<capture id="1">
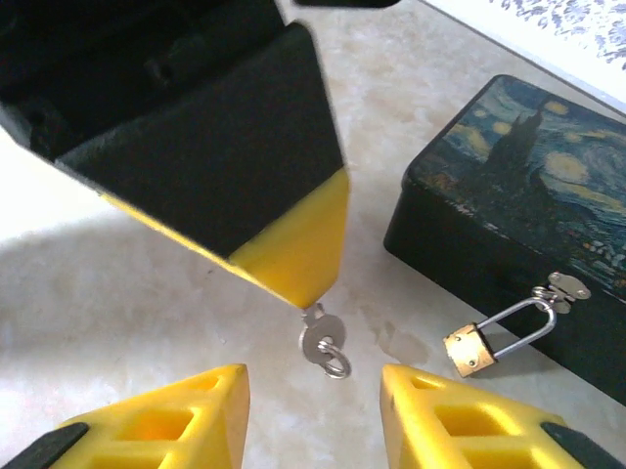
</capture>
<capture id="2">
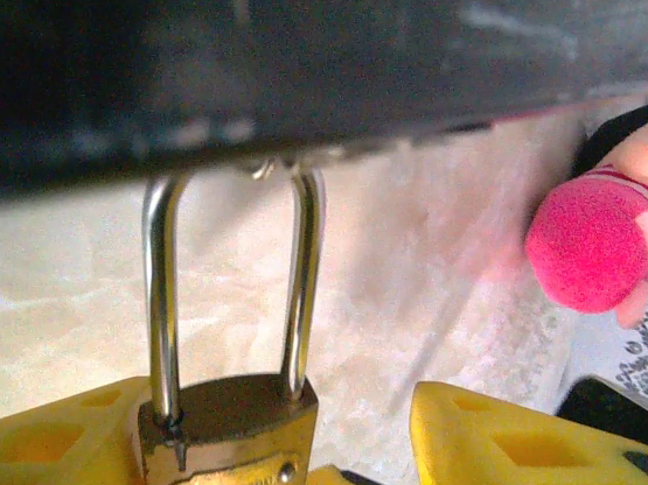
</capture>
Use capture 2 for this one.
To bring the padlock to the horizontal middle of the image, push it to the right.
